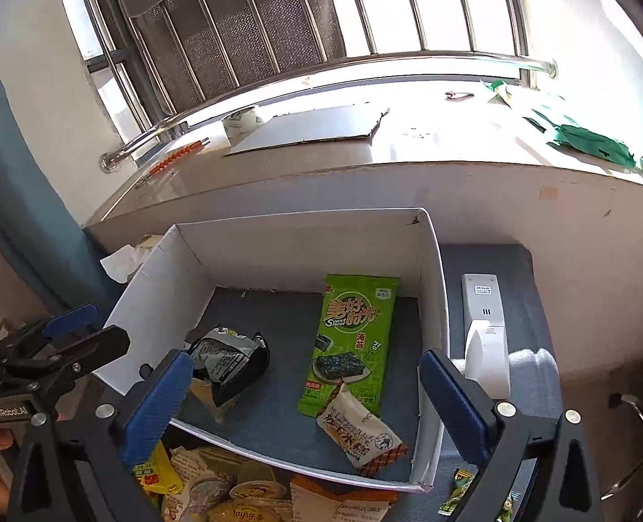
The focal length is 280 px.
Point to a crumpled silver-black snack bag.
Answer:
[230,360]

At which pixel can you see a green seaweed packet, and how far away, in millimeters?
(353,340), 256 millimeters

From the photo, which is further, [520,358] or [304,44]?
[304,44]

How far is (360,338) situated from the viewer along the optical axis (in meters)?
0.255

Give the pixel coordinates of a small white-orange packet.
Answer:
(360, 431)

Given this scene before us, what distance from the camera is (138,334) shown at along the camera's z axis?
246 mm

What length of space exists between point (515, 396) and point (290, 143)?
1.451ft

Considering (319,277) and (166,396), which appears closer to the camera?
(166,396)

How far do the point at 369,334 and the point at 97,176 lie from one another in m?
0.803

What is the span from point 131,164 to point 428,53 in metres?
0.899

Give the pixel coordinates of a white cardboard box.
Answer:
(429, 277)

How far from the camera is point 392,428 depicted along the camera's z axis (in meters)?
0.202

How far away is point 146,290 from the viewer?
0.264 metres

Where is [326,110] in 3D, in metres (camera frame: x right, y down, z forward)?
(0.015, -0.314, 0.514)

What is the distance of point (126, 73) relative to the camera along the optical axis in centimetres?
61.3

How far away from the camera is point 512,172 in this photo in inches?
9.94

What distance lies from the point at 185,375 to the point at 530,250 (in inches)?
16.78

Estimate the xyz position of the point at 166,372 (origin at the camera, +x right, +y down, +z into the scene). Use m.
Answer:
(-0.054, 0.039, 0.080)

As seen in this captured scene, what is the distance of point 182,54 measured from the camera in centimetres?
56.7

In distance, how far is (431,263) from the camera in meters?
0.200

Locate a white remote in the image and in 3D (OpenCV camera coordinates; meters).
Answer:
[485,331], at (0.158, 0.064, 0.224)

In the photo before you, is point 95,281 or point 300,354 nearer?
point 300,354
